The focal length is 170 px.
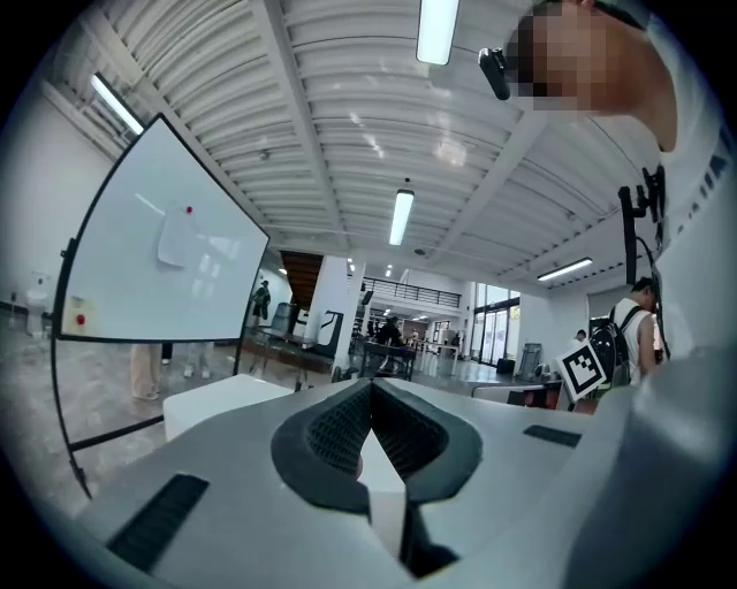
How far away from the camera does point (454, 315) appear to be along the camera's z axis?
5659 mm

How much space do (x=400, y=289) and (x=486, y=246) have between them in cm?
337.4

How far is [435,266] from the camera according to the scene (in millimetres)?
3981

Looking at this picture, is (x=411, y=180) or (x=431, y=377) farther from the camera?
(x=431, y=377)

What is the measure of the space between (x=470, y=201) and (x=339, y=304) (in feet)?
13.116

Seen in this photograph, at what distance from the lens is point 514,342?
493.8cm

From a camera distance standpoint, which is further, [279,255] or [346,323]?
[279,255]

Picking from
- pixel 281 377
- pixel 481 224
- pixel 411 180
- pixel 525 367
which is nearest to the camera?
pixel 411 180

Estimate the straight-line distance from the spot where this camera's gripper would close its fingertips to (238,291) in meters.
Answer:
1.469

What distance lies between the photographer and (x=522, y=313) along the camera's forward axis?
185.56 inches

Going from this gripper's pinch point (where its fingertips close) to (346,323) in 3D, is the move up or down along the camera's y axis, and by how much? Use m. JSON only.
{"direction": "down", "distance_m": 0.634}

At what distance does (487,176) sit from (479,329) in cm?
554.3

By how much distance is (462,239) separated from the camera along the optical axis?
294.6 centimetres

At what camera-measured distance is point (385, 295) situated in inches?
236.87

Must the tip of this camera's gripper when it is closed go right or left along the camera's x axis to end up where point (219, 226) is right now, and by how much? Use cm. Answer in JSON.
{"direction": "left", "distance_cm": 94.2}

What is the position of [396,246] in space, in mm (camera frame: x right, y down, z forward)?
(553, -1031, 3804)

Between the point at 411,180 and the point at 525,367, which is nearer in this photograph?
the point at 411,180

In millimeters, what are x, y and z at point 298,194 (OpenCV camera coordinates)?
(-1199, -1605, 2511)

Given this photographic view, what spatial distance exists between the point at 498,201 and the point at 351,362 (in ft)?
12.987

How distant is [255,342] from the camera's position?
3612 mm

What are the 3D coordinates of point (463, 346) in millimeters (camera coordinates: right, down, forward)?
(3180, 1894, 5509)

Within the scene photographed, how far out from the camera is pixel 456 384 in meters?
3.526

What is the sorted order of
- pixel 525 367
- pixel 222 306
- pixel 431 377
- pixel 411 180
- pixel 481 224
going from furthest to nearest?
pixel 525 367, pixel 431 377, pixel 481 224, pixel 411 180, pixel 222 306

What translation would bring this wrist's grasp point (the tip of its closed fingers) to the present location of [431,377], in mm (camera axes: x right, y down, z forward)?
(1347, 1906, 3529)

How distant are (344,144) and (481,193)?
166.1cm

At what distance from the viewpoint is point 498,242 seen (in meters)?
2.689

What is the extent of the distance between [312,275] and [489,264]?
4786 mm
